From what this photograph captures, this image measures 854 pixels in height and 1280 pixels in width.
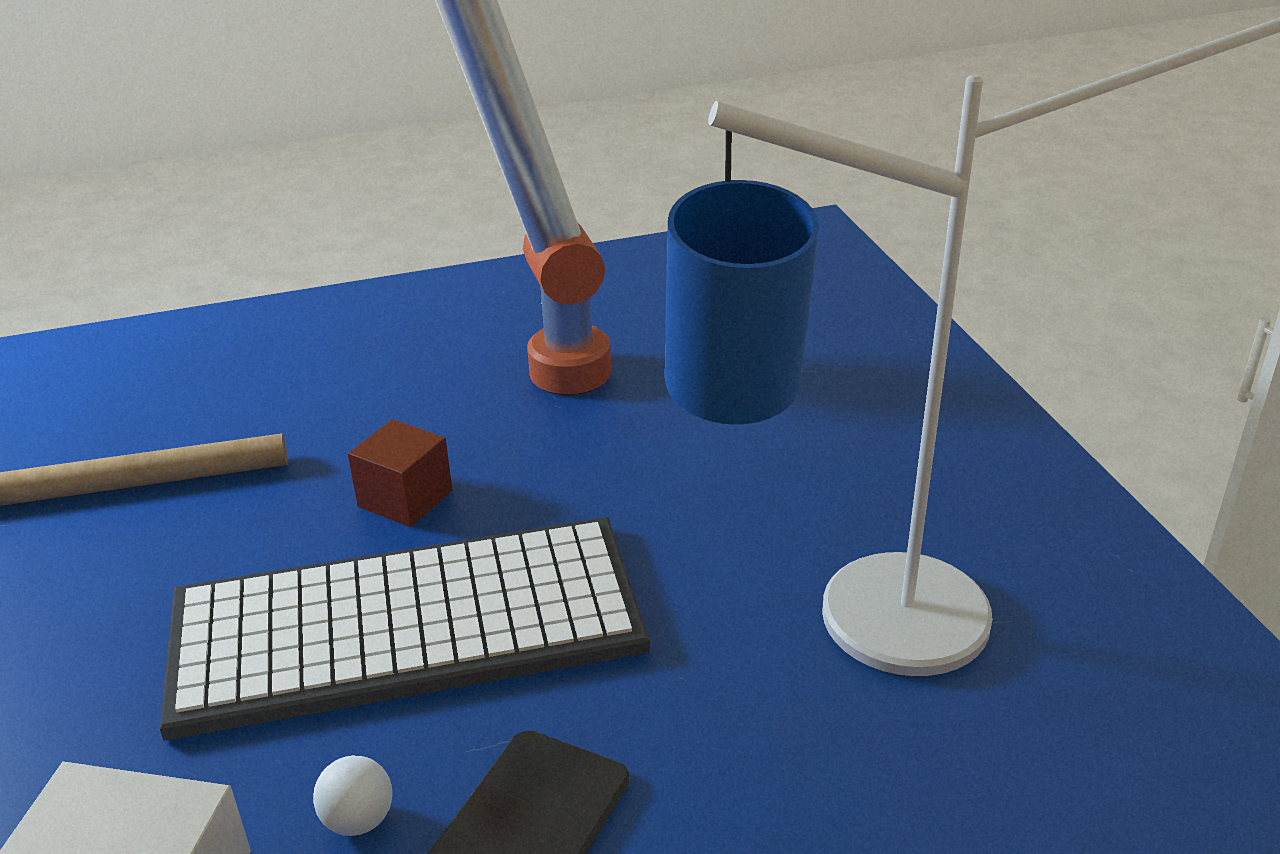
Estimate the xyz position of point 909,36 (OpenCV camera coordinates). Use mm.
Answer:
(840, -1217, 4022)

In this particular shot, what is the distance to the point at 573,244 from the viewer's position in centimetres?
100.4

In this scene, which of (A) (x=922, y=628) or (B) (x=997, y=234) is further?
(B) (x=997, y=234)

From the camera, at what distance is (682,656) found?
0.827 metres

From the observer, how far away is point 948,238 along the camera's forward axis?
69.0 centimetres

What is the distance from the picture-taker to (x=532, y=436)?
3.386ft

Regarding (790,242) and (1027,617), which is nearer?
(790,242)

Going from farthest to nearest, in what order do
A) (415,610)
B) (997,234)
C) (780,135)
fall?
(997,234) → (415,610) → (780,135)

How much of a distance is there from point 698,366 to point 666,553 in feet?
0.919

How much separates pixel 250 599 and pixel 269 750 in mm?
122

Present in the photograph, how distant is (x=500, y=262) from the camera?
127.9 cm

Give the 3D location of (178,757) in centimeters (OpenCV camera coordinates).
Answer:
(-27.5, 19.7, 76.9)

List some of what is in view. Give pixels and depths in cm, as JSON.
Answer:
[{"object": "mug", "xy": [738, 306], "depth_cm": 62.3}, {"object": "cube", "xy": [400, 472], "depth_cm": 91.3}]

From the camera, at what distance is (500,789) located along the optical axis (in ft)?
2.405

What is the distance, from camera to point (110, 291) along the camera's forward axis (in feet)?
9.539

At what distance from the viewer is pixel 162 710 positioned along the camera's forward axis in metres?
0.783

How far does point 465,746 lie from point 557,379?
0.377 meters

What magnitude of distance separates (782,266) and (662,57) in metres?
3.355
